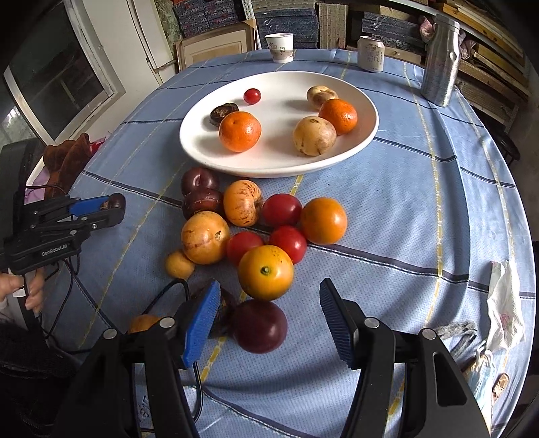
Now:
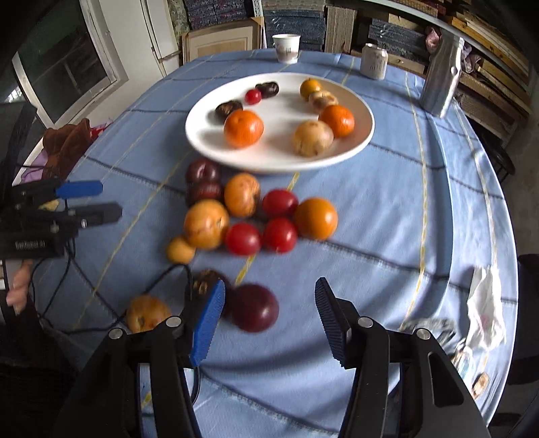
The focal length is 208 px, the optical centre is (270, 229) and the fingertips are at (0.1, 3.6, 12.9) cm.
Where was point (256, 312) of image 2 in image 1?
[263, 330]
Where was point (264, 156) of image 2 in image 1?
[264, 158]
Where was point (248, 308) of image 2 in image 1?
[254, 326]
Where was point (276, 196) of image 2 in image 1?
[279, 201]
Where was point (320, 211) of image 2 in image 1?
[327, 212]
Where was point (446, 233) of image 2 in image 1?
[462, 228]
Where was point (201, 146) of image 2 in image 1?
[197, 152]
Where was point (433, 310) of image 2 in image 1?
[453, 314]
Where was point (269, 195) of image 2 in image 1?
[271, 201]
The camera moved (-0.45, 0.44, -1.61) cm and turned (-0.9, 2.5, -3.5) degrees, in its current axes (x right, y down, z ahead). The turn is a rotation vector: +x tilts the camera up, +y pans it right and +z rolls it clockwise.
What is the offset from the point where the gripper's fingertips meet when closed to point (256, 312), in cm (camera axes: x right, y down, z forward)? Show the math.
Same point in image 1: (263, 330)
Lens distortion: too large to triangulate
Depth by eye ≈ 13.4 cm
Right of the camera ≈ -1.0 cm
Down from the camera ≈ 5.6 cm
Offset = (right, down, depth) − fingertips = (-1.0, 5.6, 13.4) − (0.1, 3.6, 12.9) = (-1.1, 2.0, 0.5) cm
Would the fingertips close on that exact spot? no
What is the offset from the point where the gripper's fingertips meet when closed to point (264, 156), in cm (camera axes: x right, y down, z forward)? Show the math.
Same point in image 1: (264, 158)
Lens distortion: small
With the camera's turn undone = (264, 158) rotated by (0.9, -2.5, 3.5) degrees = (259, 154)
Disparity in x = 259 − 264 = -5 px, too small to triangulate
Depth by eye ≈ 23.4 cm
Right of the camera ≈ -0.7 cm
Down from the camera ≈ -8.7 cm
Offset = (right, down, depth) − fingertips = (-0.7, -8.7, 23.4) − (0.1, 3.6, 12.9) = (-0.8, -12.3, 10.5) cm
Would the fingertips close on that exact spot? no
